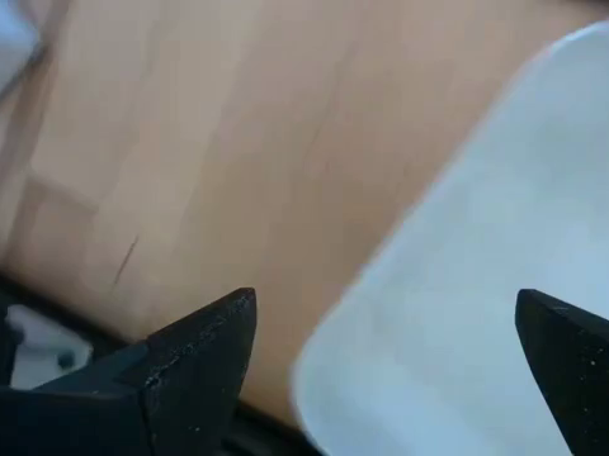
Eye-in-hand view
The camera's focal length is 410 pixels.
Q: what depth is pixel (x=487, y=300) at
1: 57 mm 2: 33 mm 3: 175 mm 4: 100 mm
A: 3
Q: What's the range from the camera to pixel (x=509, y=200)?
1: 170 mm 2: 79 mm 3: 37 mm 4: 365 mm
A: 1
Q: Estimate depth: pixel (x=581, y=393).
1: 142 mm 2: 270 mm 3: 512 mm 4: 75 mm
A: 4
